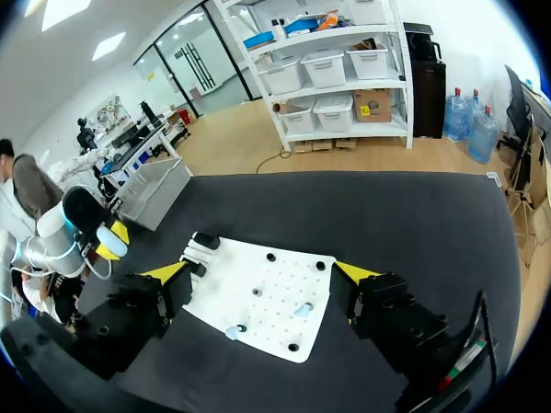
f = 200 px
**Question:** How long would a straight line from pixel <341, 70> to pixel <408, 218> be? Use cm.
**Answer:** 121.6 cm

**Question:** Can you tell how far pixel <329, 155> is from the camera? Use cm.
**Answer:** 157.8 cm

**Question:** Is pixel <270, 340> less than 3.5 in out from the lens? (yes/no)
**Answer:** No

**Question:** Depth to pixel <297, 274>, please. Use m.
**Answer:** 0.271 m

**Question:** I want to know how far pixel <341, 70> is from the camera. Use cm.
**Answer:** 101.3 cm

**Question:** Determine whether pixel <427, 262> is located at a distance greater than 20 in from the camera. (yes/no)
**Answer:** No

